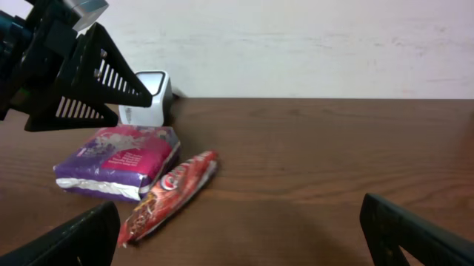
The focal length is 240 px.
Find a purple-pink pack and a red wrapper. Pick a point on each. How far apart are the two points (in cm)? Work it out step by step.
Purple-pink pack: at (129, 154), depth ≈ 31.3 cm
Red wrapper: at (172, 191), depth ≈ 28.9 cm
Difference across the image ≈ 7.5 cm
Depth difference = 31.3 − 28.9 = 2.4 cm
Distance = √(difference across the image² + depth difference²) = √(7.5² + 2.4²) = 7.9 cm
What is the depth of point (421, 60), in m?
0.533
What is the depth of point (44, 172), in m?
0.380
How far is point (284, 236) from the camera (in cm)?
27.1
